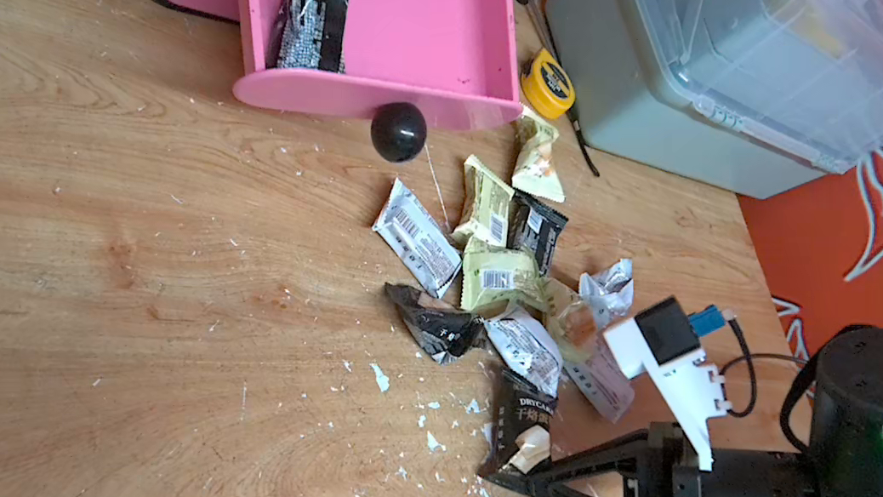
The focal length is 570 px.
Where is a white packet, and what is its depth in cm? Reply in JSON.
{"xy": [406, 226], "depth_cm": 40.9}
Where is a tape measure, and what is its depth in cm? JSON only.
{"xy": [548, 88], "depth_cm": 56.9}
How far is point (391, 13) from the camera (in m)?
0.331
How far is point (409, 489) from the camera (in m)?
0.351
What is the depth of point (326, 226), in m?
0.384
